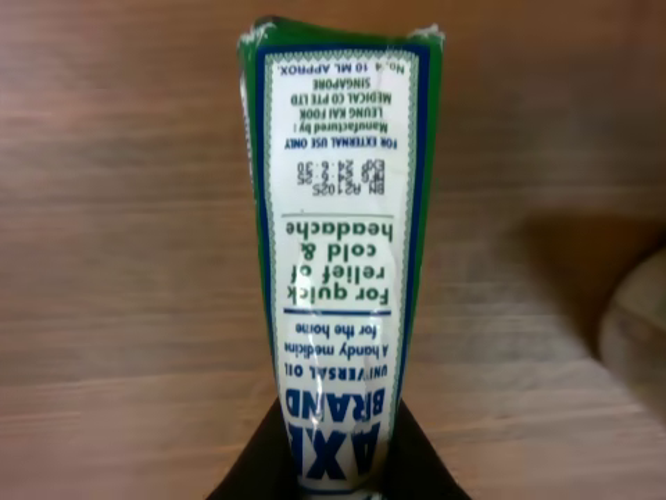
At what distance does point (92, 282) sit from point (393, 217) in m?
0.12

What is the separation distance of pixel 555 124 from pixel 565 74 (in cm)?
1.5

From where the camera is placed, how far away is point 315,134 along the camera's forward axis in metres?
0.06

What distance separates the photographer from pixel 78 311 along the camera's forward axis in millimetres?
154

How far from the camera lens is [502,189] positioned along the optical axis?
0.15m

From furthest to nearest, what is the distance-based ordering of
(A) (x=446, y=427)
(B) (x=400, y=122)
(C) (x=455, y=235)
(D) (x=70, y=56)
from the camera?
(A) (x=446, y=427) > (C) (x=455, y=235) > (D) (x=70, y=56) > (B) (x=400, y=122)

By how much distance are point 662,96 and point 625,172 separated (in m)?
0.03

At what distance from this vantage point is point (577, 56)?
0.14 meters

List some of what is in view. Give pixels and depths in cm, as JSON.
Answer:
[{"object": "oil box", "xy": [335, 209], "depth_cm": 6.2}]

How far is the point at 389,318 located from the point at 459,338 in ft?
0.37

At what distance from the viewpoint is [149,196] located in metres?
0.14

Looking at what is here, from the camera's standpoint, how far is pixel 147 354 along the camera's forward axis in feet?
0.53

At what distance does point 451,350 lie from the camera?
0.554 ft

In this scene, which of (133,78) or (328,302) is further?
(133,78)

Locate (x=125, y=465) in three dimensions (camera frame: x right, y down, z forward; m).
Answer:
(-0.081, 0.084, 0.176)

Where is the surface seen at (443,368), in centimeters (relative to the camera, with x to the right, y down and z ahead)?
(4.2, 4.5, 17.1)

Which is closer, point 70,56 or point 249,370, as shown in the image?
point 70,56

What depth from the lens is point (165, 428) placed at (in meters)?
0.17
